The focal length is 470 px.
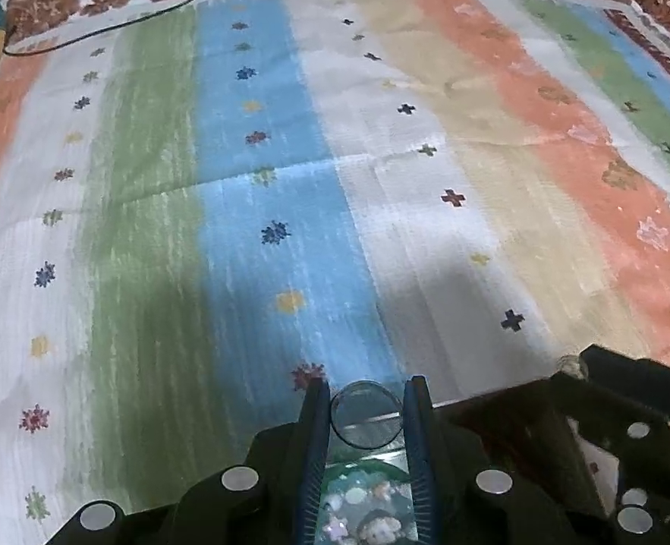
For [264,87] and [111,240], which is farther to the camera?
[264,87]

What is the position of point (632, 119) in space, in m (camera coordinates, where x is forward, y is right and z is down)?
(0.466, 0.361, -0.191)

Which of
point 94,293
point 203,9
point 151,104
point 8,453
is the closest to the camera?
point 8,453

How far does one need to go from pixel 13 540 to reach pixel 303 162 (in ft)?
1.170

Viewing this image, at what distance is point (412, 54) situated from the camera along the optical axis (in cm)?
49.8

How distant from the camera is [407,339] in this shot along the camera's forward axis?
29.6 cm

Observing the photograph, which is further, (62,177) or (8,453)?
(62,177)

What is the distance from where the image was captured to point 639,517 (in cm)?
5.9

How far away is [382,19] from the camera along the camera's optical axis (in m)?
0.552

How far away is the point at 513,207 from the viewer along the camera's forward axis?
1.179 feet

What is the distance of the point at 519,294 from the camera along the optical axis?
313 mm

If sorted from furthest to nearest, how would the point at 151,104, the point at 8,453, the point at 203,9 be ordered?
the point at 203,9 > the point at 151,104 > the point at 8,453

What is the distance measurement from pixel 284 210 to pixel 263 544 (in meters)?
0.306

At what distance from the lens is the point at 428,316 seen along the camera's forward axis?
1.001 ft

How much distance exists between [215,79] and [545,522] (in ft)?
1.625

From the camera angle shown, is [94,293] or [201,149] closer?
[94,293]

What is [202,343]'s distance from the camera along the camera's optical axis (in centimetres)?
28.9

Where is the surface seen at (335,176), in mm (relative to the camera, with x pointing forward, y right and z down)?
(374, 0, -78)

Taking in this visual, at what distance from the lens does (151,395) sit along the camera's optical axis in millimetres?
264

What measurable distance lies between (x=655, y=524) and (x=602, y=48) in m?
0.737

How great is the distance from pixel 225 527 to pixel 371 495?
18.7 centimetres

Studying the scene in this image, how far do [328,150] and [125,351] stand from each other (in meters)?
0.231

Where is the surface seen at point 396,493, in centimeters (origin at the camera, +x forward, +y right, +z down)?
(22.9, 3.2, 11.9)
